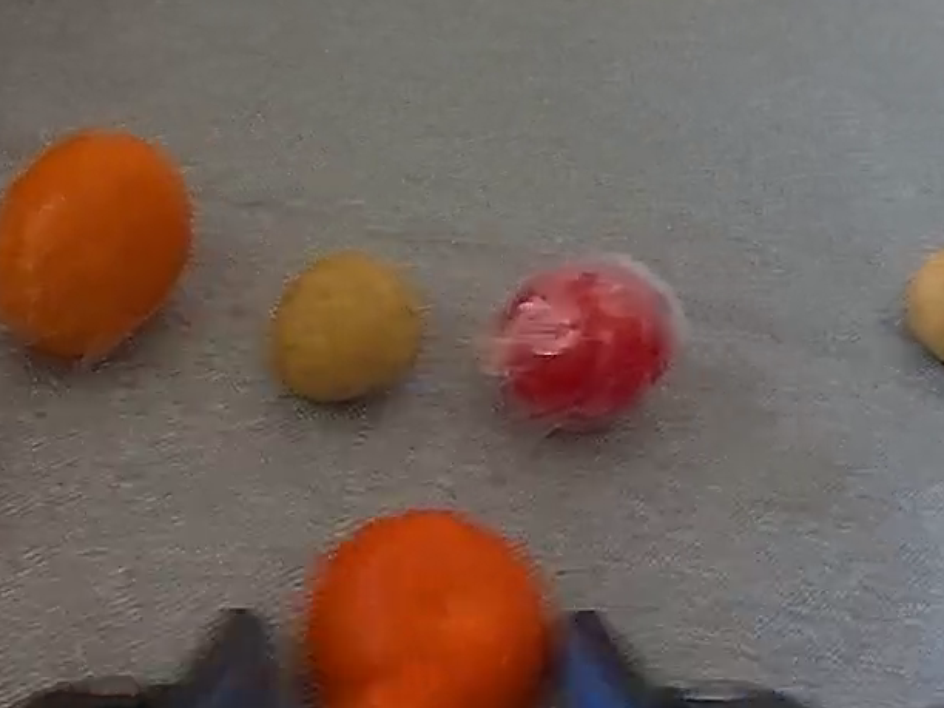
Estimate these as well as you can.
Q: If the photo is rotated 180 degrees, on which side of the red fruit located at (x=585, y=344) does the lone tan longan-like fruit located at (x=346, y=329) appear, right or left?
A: right
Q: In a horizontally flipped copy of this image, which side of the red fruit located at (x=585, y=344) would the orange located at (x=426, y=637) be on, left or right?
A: right
